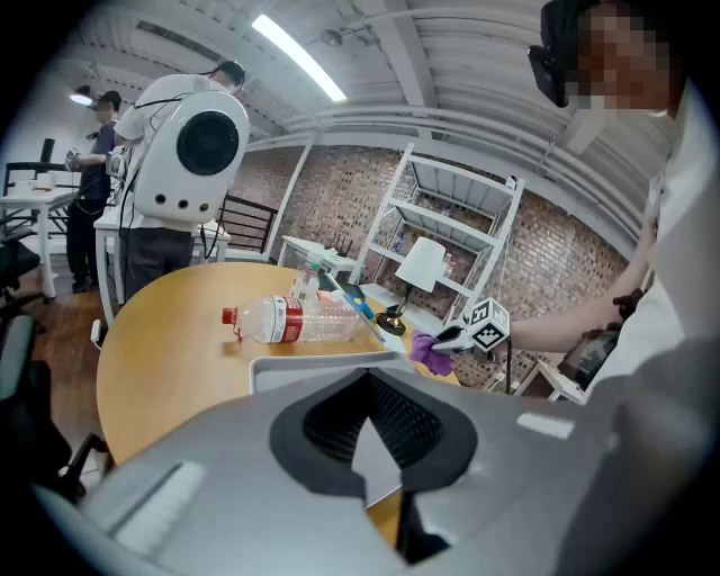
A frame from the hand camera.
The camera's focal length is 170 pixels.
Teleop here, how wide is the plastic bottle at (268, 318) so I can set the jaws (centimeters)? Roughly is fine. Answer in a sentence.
The estimated width of the plastic bottle at (268, 318) is 9 centimeters.
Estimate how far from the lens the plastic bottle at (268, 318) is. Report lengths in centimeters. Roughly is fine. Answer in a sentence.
The distance between the camera and the plastic bottle at (268, 318) comes out to 31 centimeters.
